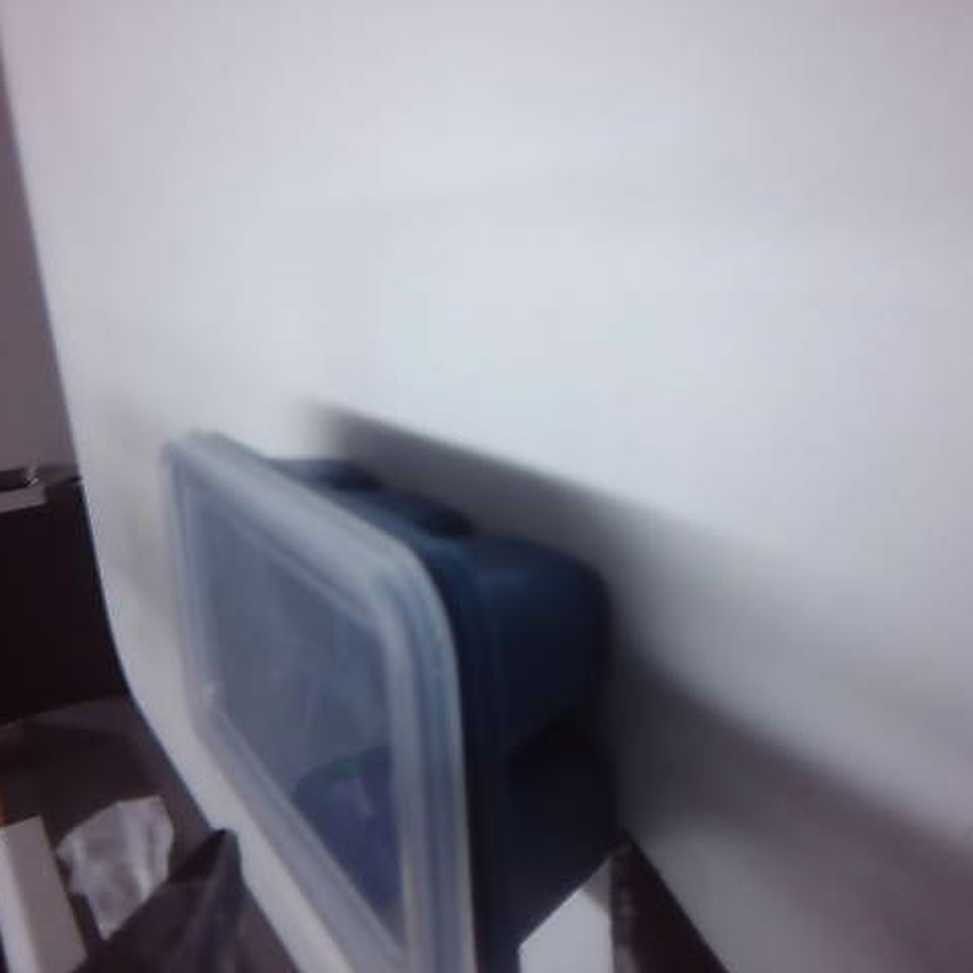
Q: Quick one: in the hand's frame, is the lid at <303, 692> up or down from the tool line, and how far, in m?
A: down: 0.026
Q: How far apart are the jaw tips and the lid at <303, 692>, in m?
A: 0.060
